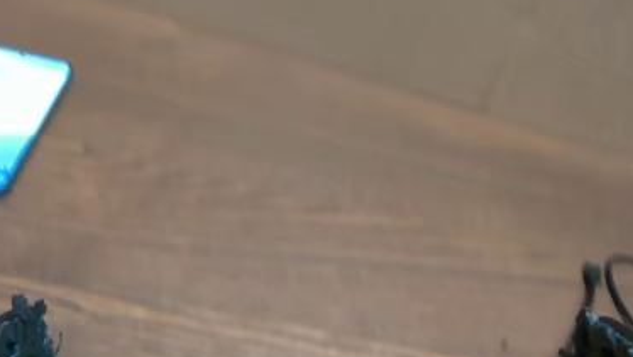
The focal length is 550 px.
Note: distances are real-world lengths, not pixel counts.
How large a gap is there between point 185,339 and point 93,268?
0.065 meters

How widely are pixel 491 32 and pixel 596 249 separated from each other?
0.264 m

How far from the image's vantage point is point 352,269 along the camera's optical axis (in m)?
0.367

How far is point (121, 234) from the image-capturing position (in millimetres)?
324

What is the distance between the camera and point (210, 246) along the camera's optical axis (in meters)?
0.341

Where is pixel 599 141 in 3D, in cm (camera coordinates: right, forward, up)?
(36.7, 70.6, 4.9)

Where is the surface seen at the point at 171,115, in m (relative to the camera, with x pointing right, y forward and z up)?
(-0.116, 0.437, 0.050)

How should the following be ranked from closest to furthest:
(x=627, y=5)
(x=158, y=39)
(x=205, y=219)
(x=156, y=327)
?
1. (x=156, y=327)
2. (x=205, y=219)
3. (x=158, y=39)
4. (x=627, y=5)

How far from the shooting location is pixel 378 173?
47.3 centimetres

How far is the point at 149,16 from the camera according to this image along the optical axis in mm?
571

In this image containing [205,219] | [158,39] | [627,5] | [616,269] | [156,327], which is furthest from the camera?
[627,5]

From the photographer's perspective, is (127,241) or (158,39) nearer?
(127,241)

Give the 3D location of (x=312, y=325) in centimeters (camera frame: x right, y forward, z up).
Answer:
(-0.2, 31.9, -8.3)

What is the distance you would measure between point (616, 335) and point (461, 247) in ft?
1.148

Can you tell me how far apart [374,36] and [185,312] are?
0.411 meters

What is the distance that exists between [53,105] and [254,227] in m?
0.171

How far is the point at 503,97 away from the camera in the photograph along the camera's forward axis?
0.663 metres

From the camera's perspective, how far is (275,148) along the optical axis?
1.482ft

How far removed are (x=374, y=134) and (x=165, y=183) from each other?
226 millimetres

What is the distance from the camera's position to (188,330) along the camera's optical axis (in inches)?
11.40

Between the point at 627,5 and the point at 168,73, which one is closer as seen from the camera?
the point at 168,73

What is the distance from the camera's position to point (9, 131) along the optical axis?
1.133 ft

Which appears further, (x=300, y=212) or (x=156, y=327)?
(x=300, y=212)
